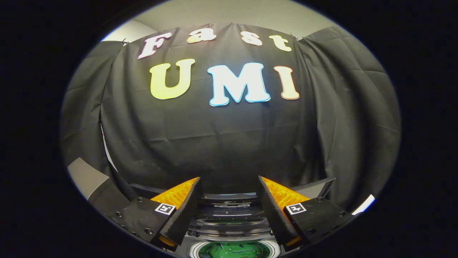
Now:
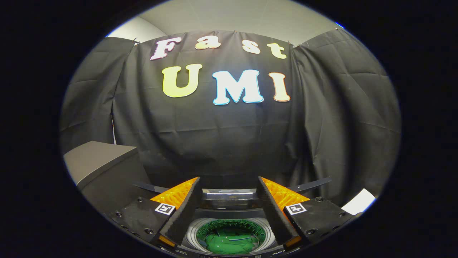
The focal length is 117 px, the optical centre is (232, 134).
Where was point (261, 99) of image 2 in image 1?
[267, 98]
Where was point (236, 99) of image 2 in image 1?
[237, 98]
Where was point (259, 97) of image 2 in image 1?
[265, 94]
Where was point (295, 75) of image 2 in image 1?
[302, 69]
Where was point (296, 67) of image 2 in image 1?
[303, 61]
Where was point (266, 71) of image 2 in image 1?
[271, 64]
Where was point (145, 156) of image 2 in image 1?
[139, 166]
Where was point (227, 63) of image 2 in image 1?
[224, 57]
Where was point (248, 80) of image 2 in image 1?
[250, 75]
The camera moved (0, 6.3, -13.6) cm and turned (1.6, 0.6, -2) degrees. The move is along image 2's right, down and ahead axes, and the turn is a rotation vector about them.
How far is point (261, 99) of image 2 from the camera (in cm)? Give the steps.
In image 1: (267, 98)
Lens distortion: too large to triangulate
Depth by eye ≈ 82.3 cm
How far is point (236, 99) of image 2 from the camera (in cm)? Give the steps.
In image 1: (237, 98)
Lens distortion: too large to triangulate
Depth by eye ≈ 80.7 cm
